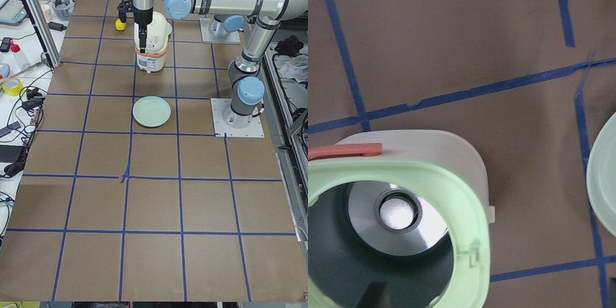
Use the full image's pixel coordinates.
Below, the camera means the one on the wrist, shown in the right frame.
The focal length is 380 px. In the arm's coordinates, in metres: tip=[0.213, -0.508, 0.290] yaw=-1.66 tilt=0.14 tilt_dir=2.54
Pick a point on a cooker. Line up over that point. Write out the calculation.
Cooker: at (377, 242)
Where the gripper would land: (495, 150)
Offset right in the image: about -0.130 m
Offset up in the image: about -0.094 m
Image right, in the arm's axes = (cos(yaw), sin(yaw)) = (cos(-1.66), sin(-1.66)) = (-0.089, -0.996)
Image up, in the arm's axes = (-sin(yaw), cos(yaw)) = (0.996, -0.089)
Move = offset right * image right + offset up * image up = -0.130 * (-0.089, -0.996) + (-0.094) * (0.996, -0.089) = (-0.082, 0.138) m
Goal = tip + move = (0.213, -0.508) + (-0.082, 0.138) = (0.131, -0.370) m
Length of the move = sqrt((-0.082)^2 + 0.138^2) = 0.161 m
Lined up to begin with (within 0.02 m)? 0.161 >= 0.02, so no
